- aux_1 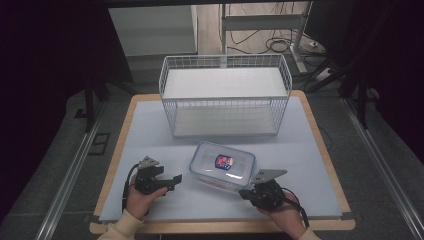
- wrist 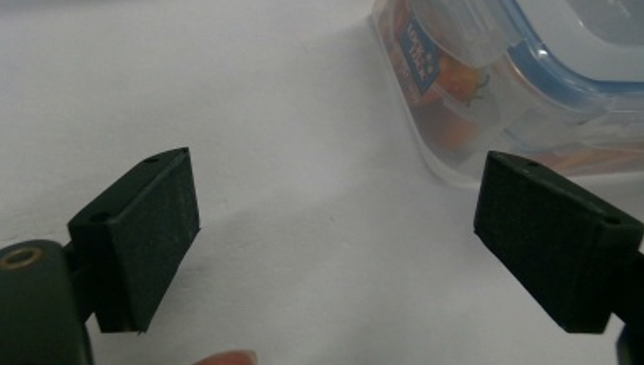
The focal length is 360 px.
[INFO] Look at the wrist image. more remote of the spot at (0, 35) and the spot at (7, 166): spot at (0, 35)
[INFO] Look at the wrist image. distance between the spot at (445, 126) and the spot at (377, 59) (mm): 58
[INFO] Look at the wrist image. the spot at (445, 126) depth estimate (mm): 149
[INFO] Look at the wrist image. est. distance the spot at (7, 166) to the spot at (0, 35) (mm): 57
